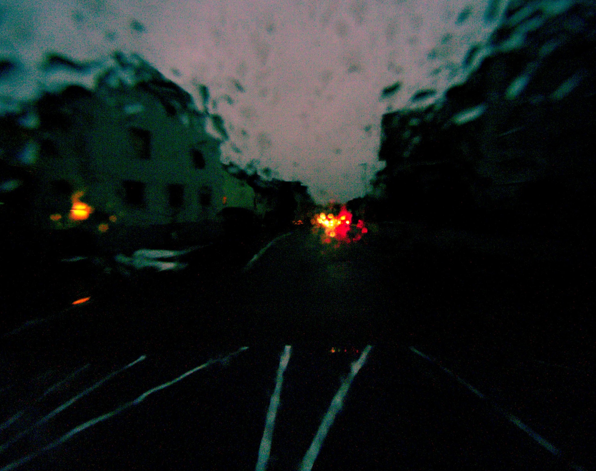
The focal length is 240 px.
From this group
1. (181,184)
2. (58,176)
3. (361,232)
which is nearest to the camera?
(58,176)

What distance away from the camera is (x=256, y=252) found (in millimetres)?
12424

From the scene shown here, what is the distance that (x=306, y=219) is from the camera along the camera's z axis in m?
56.7

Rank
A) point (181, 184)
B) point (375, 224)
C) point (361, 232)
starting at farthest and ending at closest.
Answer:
point (361, 232) > point (375, 224) > point (181, 184)

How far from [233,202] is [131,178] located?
21922mm

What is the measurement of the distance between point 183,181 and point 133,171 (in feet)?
9.60

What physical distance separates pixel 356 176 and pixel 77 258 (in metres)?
27.2

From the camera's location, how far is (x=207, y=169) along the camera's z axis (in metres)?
15.6

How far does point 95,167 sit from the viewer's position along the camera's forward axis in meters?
9.48

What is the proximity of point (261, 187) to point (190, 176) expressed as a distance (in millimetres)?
19224

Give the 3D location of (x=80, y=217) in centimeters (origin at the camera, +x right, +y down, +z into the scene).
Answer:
(-913, -75, 974)

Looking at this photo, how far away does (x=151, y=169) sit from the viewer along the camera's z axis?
1177cm

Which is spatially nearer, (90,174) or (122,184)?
(90,174)

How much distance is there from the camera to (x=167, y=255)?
9712mm

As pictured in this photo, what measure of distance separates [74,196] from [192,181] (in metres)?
5.74

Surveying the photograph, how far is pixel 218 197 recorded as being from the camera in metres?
16.7

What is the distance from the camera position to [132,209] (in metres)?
11.0

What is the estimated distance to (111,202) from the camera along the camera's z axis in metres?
10.1

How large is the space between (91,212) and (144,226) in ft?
7.59

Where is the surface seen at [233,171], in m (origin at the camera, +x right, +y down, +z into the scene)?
(-9.14, -9.13, 33.48)

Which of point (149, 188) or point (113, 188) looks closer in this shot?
point (113, 188)

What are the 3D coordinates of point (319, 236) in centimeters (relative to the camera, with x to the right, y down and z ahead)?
(189, 11, 2124)

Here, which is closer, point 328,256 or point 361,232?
point 328,256
